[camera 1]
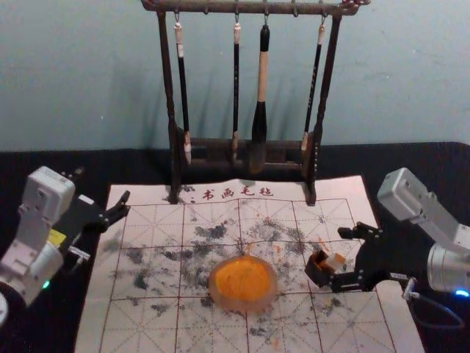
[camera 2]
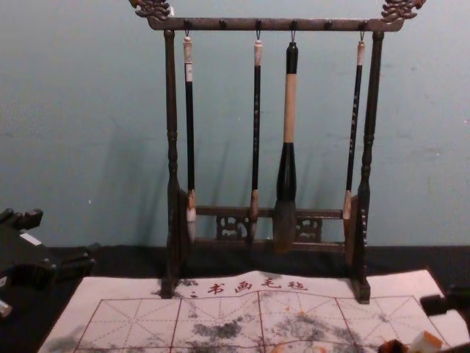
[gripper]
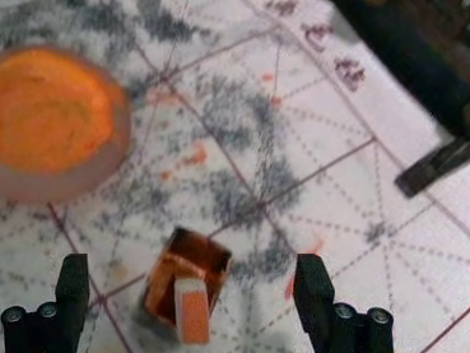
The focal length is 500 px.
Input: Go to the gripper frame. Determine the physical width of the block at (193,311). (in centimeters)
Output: It measures about 1.1 centimeters.
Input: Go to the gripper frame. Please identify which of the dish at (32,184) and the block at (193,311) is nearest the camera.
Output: The closer one is the block.
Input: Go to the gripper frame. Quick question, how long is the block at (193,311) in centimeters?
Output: Maybe 2.2 centimeters.
